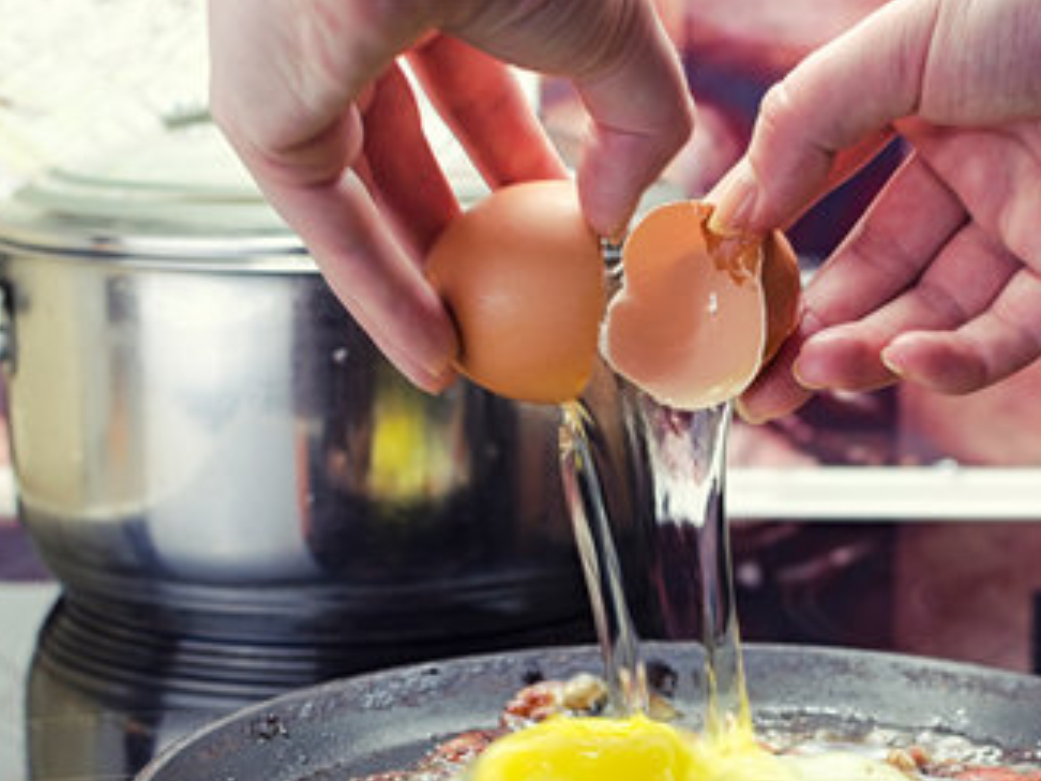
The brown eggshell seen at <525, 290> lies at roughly 66.5 centimeters from the camera.
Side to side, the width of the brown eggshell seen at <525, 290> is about 4.5 centimeters.
